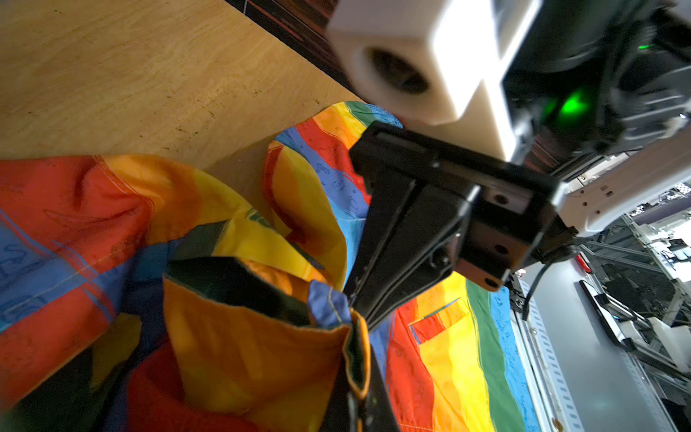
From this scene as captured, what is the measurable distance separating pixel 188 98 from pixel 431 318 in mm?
398

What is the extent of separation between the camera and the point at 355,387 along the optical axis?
0.233 feet

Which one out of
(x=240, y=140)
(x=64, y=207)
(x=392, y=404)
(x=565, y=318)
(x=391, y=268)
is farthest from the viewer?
(x=565, y=318)

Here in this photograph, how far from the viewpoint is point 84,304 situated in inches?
6.11

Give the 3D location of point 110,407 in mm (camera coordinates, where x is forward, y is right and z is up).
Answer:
(147, -146, -109)

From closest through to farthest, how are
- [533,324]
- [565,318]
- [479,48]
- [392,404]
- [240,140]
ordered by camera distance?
[479,48], [392,404], [240,140], [533,324], [565,318]

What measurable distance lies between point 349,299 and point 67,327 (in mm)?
176

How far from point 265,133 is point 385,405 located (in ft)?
1.088

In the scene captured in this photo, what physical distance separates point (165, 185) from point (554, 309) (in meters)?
0.718

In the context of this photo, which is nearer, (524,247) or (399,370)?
(524,247)

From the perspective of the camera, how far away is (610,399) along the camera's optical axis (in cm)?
46.0

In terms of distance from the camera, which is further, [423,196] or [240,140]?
[240,140]

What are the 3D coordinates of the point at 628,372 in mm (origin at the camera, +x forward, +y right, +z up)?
(562, 654, -343)

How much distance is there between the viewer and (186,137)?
0.861 ft

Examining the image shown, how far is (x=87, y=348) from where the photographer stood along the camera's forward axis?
0.523 ft

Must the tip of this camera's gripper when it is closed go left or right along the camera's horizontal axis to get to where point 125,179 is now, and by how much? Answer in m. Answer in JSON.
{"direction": "left", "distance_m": 0.181}

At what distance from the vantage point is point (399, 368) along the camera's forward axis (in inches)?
10.00

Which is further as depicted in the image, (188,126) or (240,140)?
(240,140)

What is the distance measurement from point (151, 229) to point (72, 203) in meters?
0.050

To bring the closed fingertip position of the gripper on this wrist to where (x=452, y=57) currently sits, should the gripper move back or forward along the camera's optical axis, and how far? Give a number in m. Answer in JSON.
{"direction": "back", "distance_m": 0.038}

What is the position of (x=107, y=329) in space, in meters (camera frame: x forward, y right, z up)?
(0.165, -0.166, -0.073)

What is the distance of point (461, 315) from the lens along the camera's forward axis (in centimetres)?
35.5

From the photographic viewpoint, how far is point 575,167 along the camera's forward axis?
673mm

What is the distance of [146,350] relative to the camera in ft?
0.539

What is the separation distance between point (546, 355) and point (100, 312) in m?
0.595

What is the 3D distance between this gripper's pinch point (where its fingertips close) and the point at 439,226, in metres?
0.061

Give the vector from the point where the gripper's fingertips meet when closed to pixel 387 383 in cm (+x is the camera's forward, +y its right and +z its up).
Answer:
(15.0, 3.9, -10.9)
